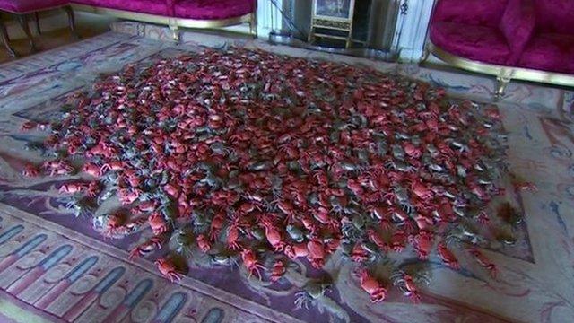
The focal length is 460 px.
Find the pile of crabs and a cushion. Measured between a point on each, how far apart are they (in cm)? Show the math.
Pile of crabs: at (282, 163), depth ≈ 329.1 cm
Cushion: at (471, 41), depth ≈ 437.1 cm
Difference across the image ≈ 211.3 cm
Depth difference = 437.1 − 329.1 = 108.0 cm
Total distance = √(difference across the image² + depth difference²) = √(211.3² + 108.0²) = 237.3 cm
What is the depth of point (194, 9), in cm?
516.1
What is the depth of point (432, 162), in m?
3.35
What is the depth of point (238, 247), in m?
2.80
